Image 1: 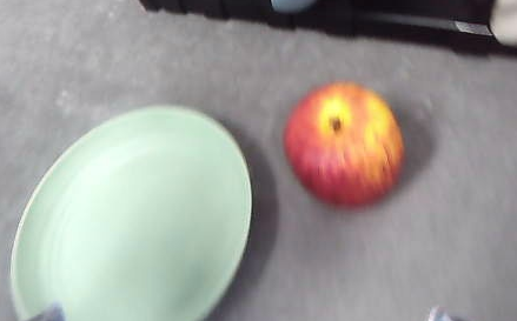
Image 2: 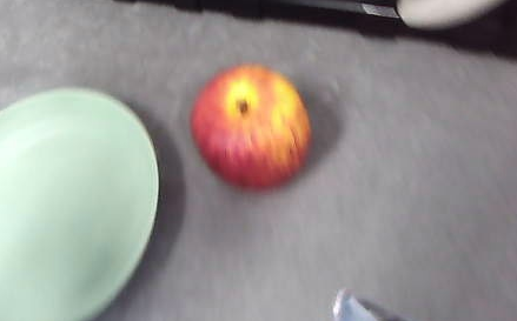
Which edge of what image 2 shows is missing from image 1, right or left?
right
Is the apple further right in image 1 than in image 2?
yes
